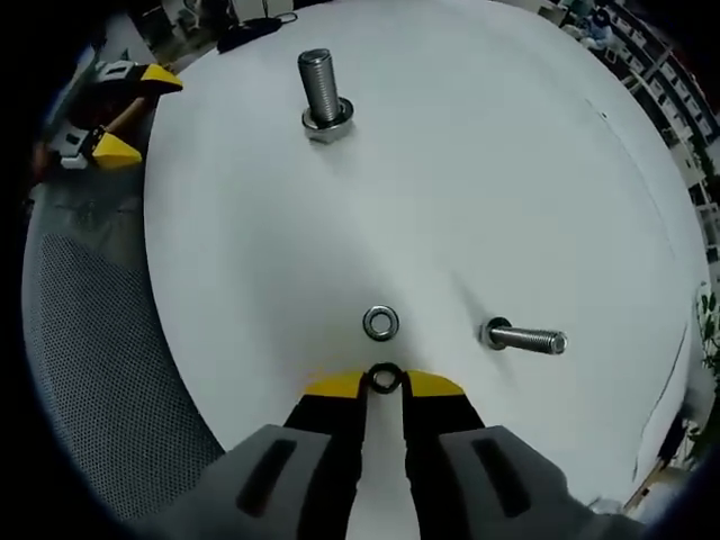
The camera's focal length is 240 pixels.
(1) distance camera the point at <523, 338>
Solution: approximately 8.7 cm
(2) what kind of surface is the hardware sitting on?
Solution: a smooth white tabletop
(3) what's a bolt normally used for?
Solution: It fastens parts together, usually with a nut or a threaded hole.
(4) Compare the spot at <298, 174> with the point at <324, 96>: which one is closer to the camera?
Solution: the point at <324, 96>
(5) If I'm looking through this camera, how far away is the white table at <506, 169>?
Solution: approximately 14.6 cm
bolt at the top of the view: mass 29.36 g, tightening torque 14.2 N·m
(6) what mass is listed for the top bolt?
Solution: The top bolt's listed mass is 29.36 g.
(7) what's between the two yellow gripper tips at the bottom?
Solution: a small dark metal ring
